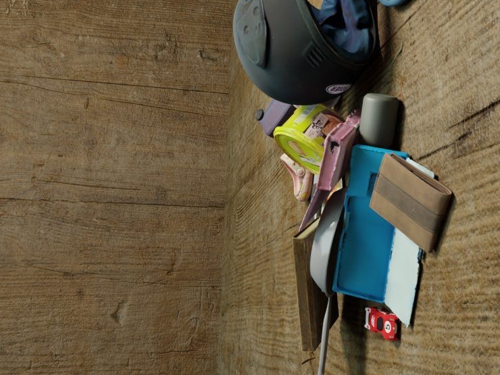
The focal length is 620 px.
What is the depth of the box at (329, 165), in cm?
106.8
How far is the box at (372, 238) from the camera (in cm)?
96.1
